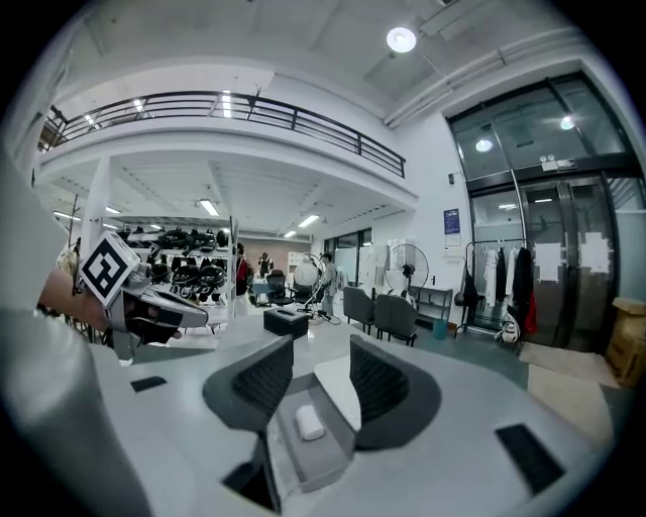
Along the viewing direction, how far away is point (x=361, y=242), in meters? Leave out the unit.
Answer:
4.815
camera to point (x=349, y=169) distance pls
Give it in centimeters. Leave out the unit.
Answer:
206.3
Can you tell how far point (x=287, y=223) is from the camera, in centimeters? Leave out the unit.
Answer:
475.3
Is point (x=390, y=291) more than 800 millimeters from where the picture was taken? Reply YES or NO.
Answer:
YES
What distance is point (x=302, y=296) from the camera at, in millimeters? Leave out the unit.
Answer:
3834
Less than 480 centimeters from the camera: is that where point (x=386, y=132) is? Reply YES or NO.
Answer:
YES
